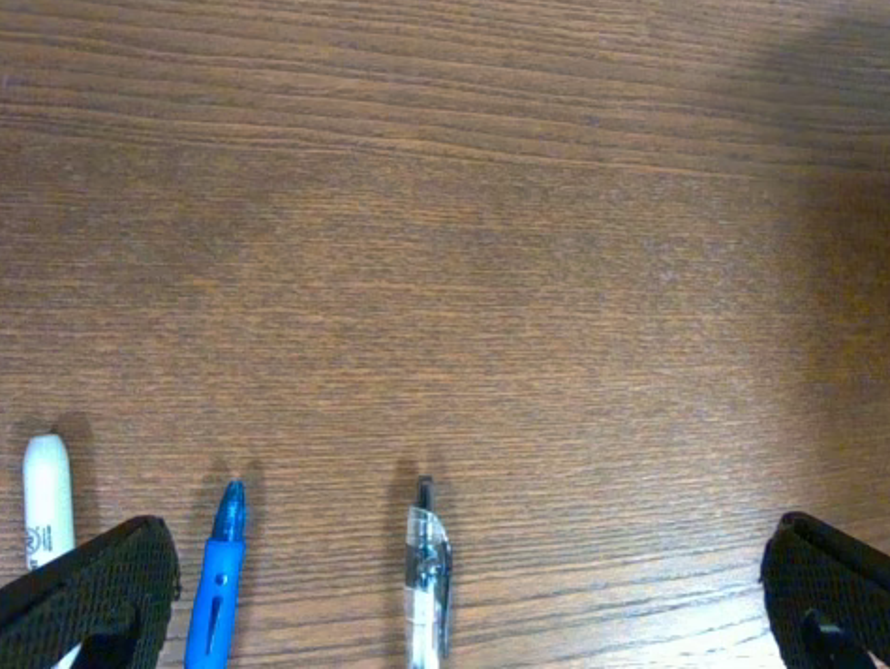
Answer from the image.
**Question:** Which way is the blue pen at (213, 613) from the fingertips, left or right, and how far? In meters, please. Round it. Number only. Count right as positive.
**Answer:** -0.07

**Question:** As seen by the hand camera, should the hand move up or down to line up on the blue pen at (213, 613)?
**Answer:** down

**Question:** Along the gripper's pointing direction, how far is the fingertip plane from the blue pen at (213, 613)? In meters, please. Round it. Number only.
**Answer:** 0.05

